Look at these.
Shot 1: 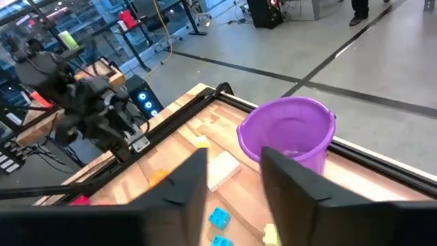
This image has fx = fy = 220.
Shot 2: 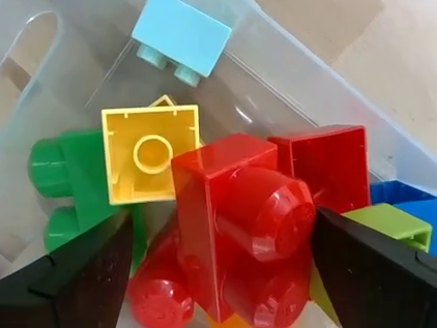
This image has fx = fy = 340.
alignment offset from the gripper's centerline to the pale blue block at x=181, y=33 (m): 0.016 left and 0.060 up
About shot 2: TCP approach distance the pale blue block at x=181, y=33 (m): 0.034
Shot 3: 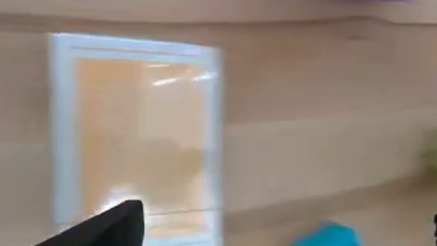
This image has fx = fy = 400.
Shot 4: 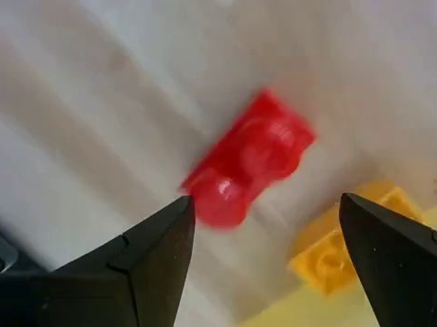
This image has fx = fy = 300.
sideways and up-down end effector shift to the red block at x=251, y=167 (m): 0.008 left and 0.008 up
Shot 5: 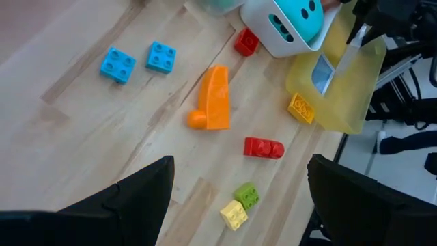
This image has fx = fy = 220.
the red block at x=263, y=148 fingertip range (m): 0.254
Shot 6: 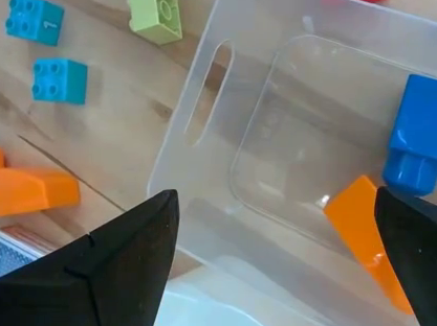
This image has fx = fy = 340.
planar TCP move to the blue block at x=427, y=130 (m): 0.075 right and 0.006 up
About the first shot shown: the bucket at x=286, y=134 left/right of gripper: right
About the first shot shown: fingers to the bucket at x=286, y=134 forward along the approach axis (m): 0.358
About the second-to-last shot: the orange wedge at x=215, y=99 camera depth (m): 0.318
